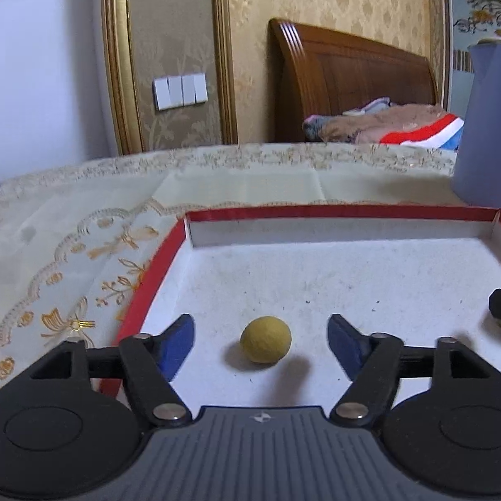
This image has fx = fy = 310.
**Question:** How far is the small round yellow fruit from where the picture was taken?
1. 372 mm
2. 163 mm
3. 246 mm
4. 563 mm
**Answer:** 2

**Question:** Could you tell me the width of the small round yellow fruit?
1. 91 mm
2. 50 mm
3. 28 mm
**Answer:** 3

